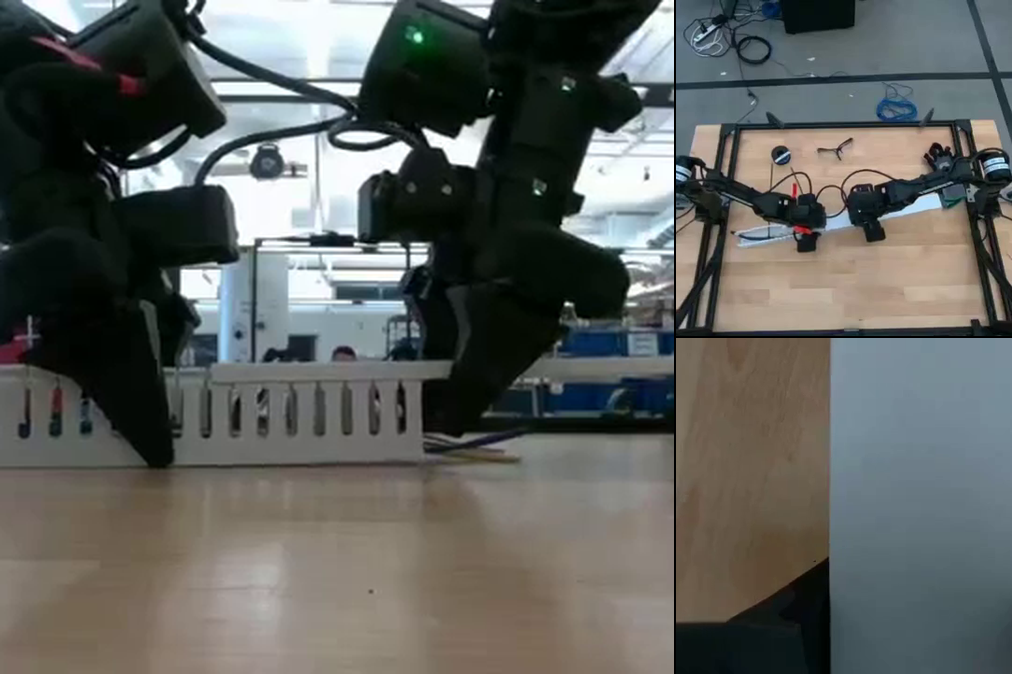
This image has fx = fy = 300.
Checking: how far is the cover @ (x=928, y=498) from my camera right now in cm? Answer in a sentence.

I'd say 7.1 cm.

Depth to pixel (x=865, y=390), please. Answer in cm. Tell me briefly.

7.5 cm or so.

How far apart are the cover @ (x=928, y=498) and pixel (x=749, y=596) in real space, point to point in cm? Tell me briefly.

About 9.4 cm apart.

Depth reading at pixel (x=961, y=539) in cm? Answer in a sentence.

It's 6.9 cm away.

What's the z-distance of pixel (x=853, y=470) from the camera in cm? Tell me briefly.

Looks like 7.5 cm.

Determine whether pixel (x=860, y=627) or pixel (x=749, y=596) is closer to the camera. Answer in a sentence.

Pixel (x=860, y=627) is closer.

